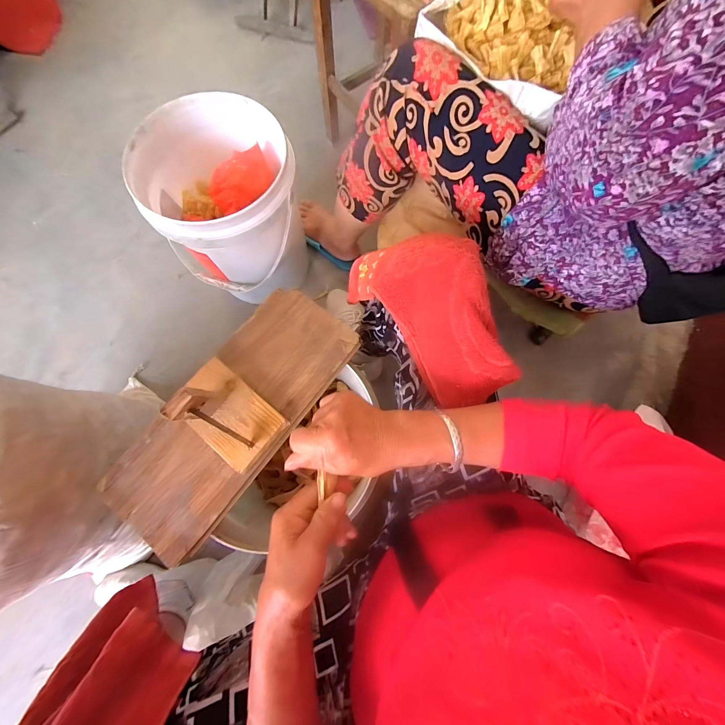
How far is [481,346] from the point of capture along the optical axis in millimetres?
343

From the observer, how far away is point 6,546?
13.51 inches

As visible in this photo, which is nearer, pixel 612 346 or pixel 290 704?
pixel 290 704

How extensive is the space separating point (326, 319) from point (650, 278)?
1.493 ft

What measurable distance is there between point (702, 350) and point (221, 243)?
3.621ft

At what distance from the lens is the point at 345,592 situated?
16.59 inches

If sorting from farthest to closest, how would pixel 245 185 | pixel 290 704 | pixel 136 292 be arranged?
pixel 136 292 > pixel 245 185 > pixel 290 704

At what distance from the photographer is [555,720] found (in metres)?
0.176

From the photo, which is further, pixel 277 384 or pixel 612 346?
pixel 612 346

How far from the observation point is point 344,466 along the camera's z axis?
291 millimetres

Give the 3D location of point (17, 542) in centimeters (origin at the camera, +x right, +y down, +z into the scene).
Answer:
(-39.3, 20.5, 35.1)

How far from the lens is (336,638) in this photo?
0.382 meters

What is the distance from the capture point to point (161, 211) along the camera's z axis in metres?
0.629

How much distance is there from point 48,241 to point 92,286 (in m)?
0.249

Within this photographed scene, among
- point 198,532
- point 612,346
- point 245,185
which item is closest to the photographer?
point 198,532

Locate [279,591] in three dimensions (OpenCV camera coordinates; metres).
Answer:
(-0.071, 0.197, 0.266)

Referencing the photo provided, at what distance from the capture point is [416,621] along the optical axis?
285mm

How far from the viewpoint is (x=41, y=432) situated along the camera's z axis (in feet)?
1.276

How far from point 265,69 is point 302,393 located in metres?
1.272

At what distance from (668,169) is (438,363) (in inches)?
9.95

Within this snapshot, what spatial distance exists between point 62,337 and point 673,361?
1.609 m

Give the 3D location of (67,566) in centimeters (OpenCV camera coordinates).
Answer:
(-41.7, 28.9, 43.6)

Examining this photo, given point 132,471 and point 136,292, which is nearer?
point 132,471
